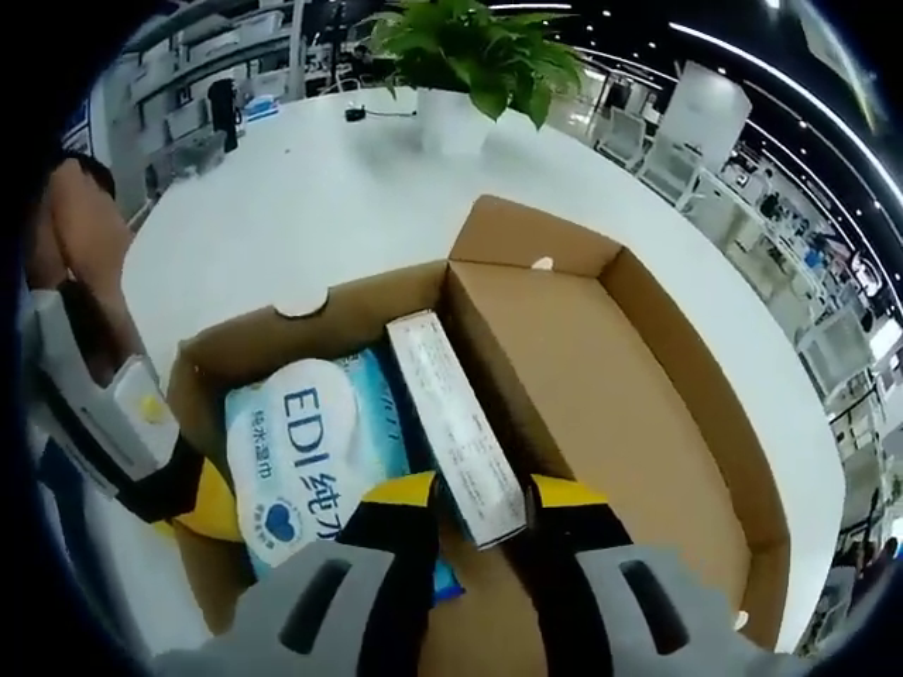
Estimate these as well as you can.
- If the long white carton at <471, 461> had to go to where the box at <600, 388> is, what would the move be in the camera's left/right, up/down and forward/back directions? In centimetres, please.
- right by 6.2 cm; up by 2.7 cm; forward by 1.7 cm
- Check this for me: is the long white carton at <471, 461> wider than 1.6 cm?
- yes
